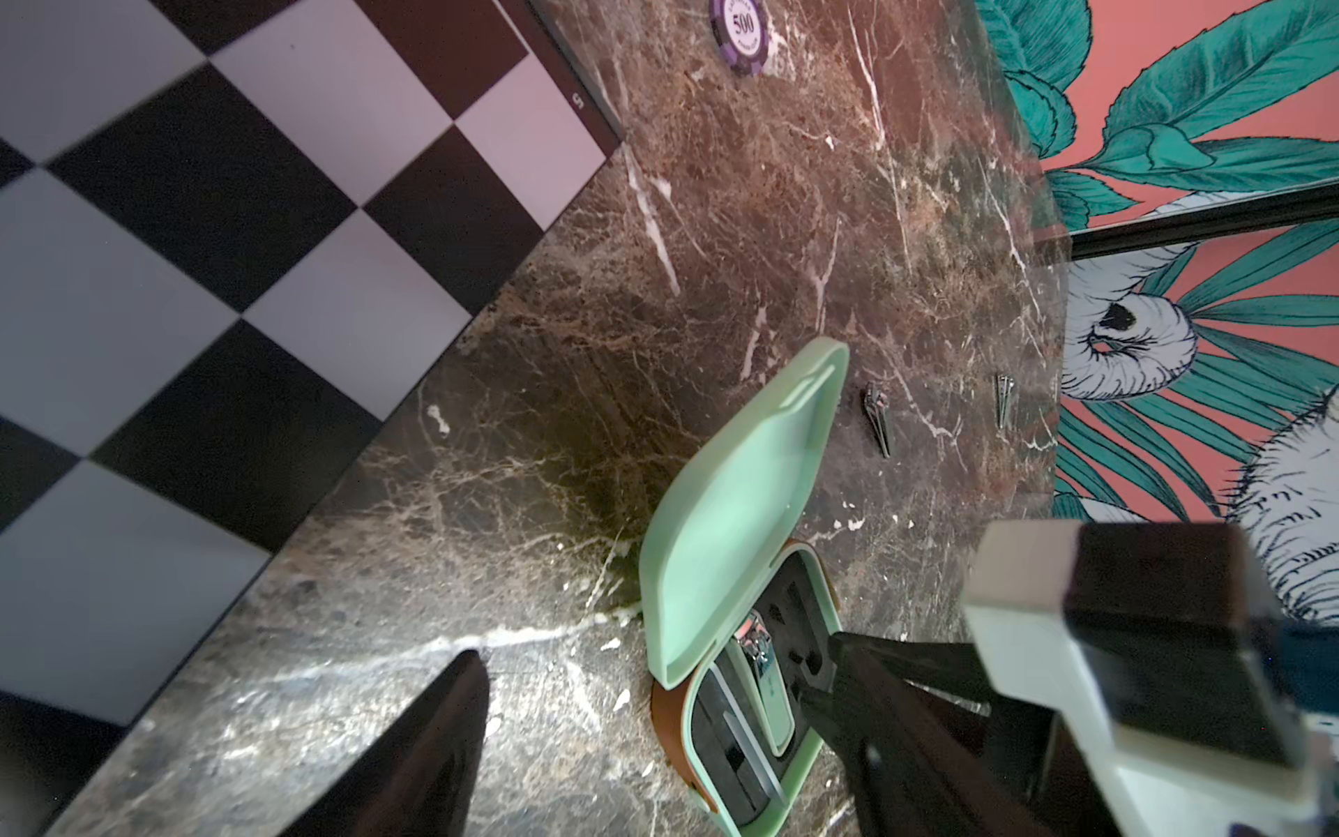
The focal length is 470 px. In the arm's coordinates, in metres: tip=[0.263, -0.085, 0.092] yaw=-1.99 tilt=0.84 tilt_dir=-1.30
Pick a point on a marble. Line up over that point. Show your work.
Marble: pixel (816, 199)
Where the gripper would land: (503, 576)
Gap right in the picture ≈ 0.181 m
Gap up in the picture ≈ 0.165 m
Picture right, in the arm's axes = (cos(yaw), sin(yaw)) = (cos(-1.99), sin(-1.99)) = (-0.407, -0.913)
Picture up, in the arm's axes = (-sin(yaw), cos(yaw)) = (0.913, -0.407)
Move = gap right × picture right + gap up × picture up = 0.181 × (-0.407, -0.913) + 0.165 × (0.913, -0.407) = (0.077, -0.232) m
Goal = tip + move = (0.263, -0.085) + (0.077, -0.232) = (0.340, -0.317) m
Distance to move = √(0.077² + (-0.232)²) = 0.244 m
Already lined up (within 0.02 m)? 0.244 ≥ 0.02, so no
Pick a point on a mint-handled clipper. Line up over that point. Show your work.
Mint-handled clipper: pixel (750, 652)
Where the gripper would land: (503, 576)
Gap right in the picture ≈ 0.108 m
Gap up in the picture ≈ -0.051 m
Picture right, in the arm's axes = (cos(yaw), sin(yaw)) = (cos(-1.99), sin(-1.99)) = (-0.407, -0.913)
Picture up, in the arm's axes = (-sin(yaw), cos(yaw)) = (0.913, -0.407)
Move = gap right × picture right + gap up × picture up = 0.108 × (-0.407, -0.913) + (-0.051) × (0.913, -0.407) = (-0.091, -0.078) m
Goal = tip + move = (0.263, -0.085) + (-0.091, -0.078) = (0.172, -0.163) m
Distance to move = √((-0.091)² + (-0.078)²) = 0.120 m
Already lined up (within 0.02 m)? 0.120 ≥ 0.02, so no
